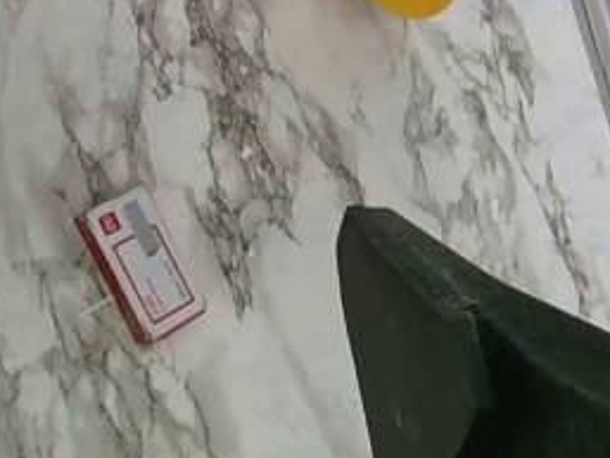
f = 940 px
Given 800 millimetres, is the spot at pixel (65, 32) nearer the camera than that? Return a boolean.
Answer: True
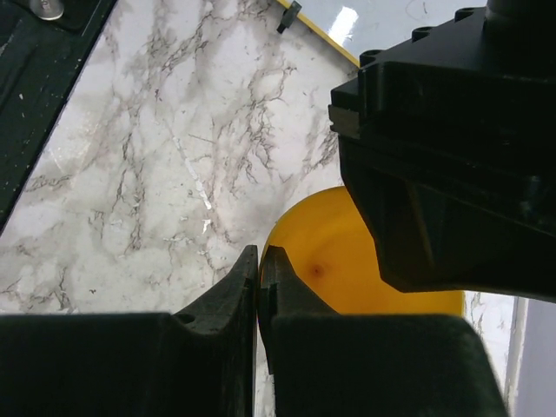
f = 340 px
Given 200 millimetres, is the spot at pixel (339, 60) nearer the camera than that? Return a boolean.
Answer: False
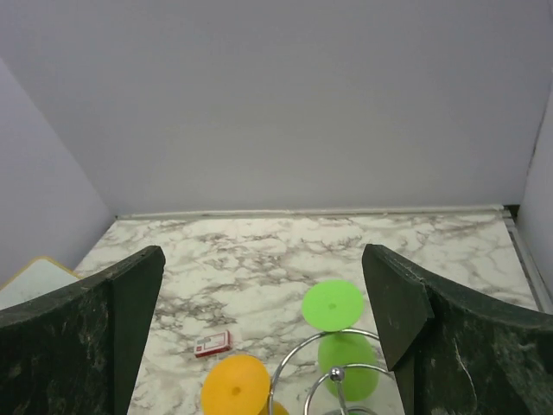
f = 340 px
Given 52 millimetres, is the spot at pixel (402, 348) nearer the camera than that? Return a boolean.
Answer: False
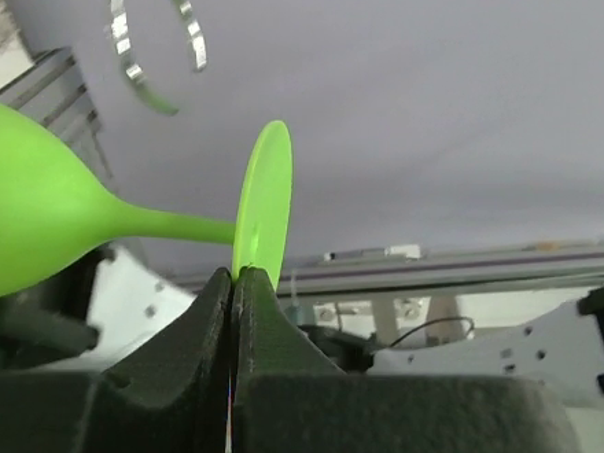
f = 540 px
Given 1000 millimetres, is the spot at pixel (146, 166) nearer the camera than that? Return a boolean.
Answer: True
